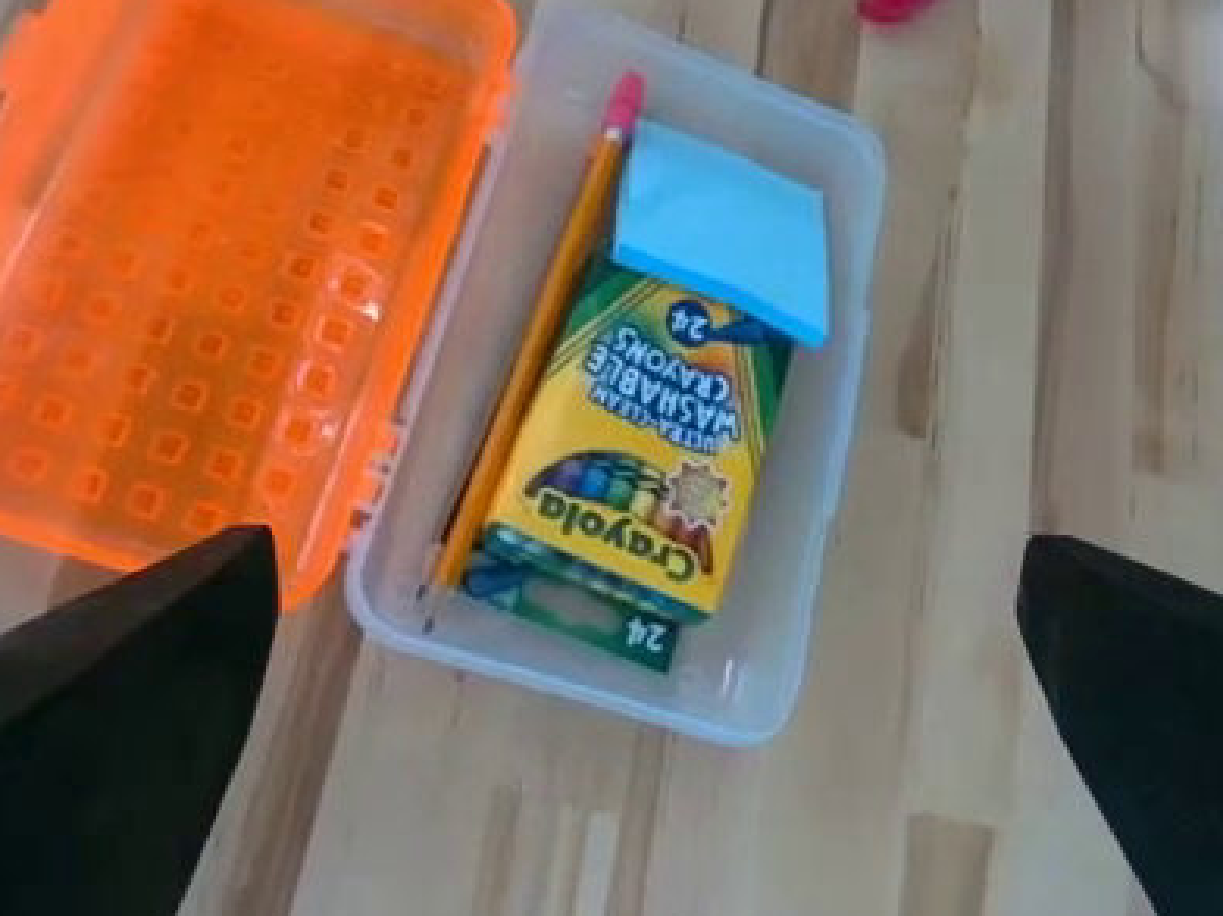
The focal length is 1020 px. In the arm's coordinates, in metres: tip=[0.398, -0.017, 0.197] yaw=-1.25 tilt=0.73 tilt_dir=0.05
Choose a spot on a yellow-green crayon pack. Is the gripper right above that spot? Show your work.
Yellow-green crayon pack: pixel (630, 473)
Where the gripper would land: (452, 703)
Gap right in the picture ≈ 0.046 m
Gap up in the picture ≈ 0.065 m
Picture right, in the arm's axes = (cos(yaw), sin(yaw)) = (cos(-1.25), sin(-1.25)) = (0.315, -0.949)
Picture up, in the arm's axes = (-sin(yaw), cos(yaw)) = (0.949, 0.315)
Move = gap right × picture right + gap up × picture up = 0.046 × (0.315, -0.949) + 0.065 × (0.949, 0.315) = (0.076, -0.023) m
Goal = tip + move = (0.398, -0.017) + (0.076, -0.023) = (0.474, -0.040) m
Distance to move = √(0.076² + (-0.023)²) = 0.079 m
Lined up (within 0.02 m)? 0.079 ≥ 0.02, so no
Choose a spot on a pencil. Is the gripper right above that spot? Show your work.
Pencil: pixel (624, 104)
Where the gripper would land: (452, 703)
Gap right in the picture ≈ 0.049 m
Gap up in the picture ≈ 0.205 m
Picture right, in the arm's axes = (cos(yaw), sin(yaw)) = (cos(-1.25), sin(-1.25)) = (0.315, -0.949)
Picture up, in the arm's axes = (-sin(yaw), cos(yaw)) = (0.949, 0.315)
Move = gap right × picture right + gap up × picture up = 0.049 × (0.315, -0.949) + 0.205 × (0.949, 0.315) = (0.210, 0.018) m
Goal = tip + move = (0.398, -0.017) + (0.210, 0.018) = (0.608, 0.001) m
Distance to move = √(0.210² + 0.018²) = 0.211 m
Lined up (within 0.02 m)? 0.211 ≥ 0.02, so no
